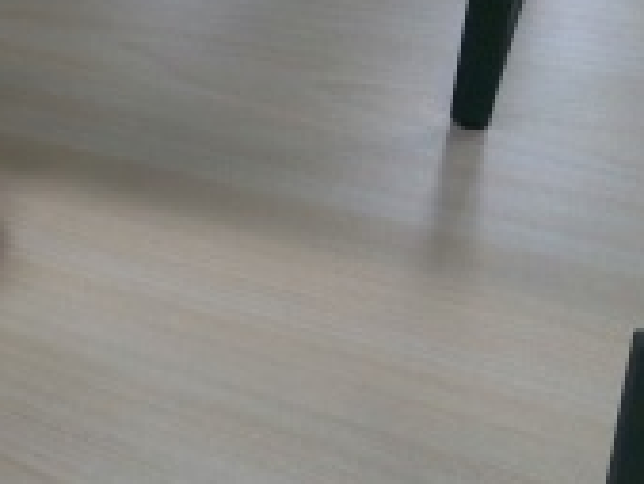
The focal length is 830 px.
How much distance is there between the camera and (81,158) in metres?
0.216

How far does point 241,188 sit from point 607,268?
0.085 metres

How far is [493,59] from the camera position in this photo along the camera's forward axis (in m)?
0.208

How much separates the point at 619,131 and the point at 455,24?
65mm

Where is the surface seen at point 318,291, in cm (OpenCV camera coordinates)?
(-0.1, 1.1, 18.2)

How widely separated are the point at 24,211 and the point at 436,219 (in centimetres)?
10.0

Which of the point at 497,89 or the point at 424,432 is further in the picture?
the point at 497,89

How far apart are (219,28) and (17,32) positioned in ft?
0.220

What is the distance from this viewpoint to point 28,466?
0.481 feet

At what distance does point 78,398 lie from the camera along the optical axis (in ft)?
0.519

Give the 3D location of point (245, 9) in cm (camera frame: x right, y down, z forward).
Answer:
(-2.6, -7.5, 27.4)

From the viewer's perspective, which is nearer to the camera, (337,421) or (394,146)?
(337,421)

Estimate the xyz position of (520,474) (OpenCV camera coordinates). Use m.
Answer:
(0.034, 0.041, 0.150)

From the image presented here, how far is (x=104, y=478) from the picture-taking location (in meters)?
0.146

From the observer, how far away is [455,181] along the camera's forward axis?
210 millimetres

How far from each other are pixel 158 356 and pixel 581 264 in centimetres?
9.3

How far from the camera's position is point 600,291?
0.184 meters

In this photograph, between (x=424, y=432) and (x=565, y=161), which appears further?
(x=565, y=161)

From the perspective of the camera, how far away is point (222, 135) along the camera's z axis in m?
0.224

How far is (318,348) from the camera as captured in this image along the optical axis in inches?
6.68

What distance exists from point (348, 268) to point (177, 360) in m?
0.045
